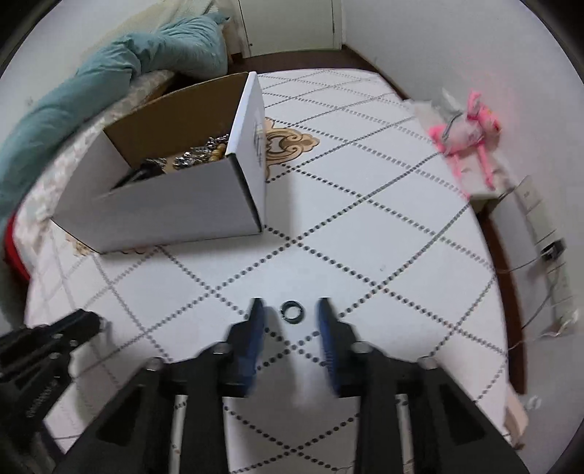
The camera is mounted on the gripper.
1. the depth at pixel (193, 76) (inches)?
The camera is 30.0 inches from pixel (193, 76).
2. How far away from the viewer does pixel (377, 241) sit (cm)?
About 14.3 centimeters from the camera.
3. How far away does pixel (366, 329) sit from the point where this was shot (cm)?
Estimated at 12.0 centimeters.
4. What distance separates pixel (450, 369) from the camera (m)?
Pixel (450, 369) sits about 0.098 meters away.
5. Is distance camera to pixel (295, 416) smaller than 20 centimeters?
Yes.
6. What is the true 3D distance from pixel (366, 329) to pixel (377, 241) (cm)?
I'd say 5.9 centimeters.
